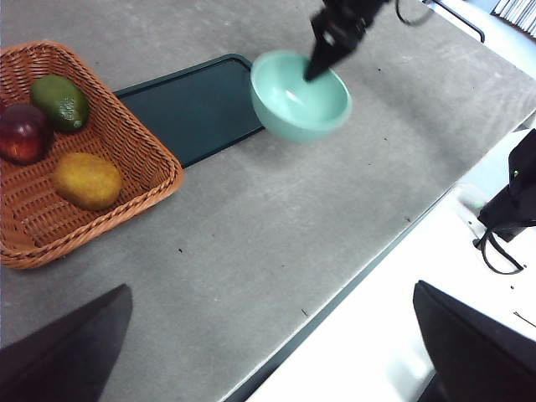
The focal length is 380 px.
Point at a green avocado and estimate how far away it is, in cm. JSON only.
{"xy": [60, 103], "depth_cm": 44.8}
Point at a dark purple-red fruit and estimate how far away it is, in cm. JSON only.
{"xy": [21, 131], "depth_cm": 41.0}
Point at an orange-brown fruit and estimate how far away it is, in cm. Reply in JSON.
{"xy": [85, 179], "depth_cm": 40.1}
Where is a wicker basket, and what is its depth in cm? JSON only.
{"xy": [141, 159], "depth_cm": 45.2}
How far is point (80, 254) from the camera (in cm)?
41.1
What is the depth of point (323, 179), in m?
0.553
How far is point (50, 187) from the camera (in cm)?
43.9
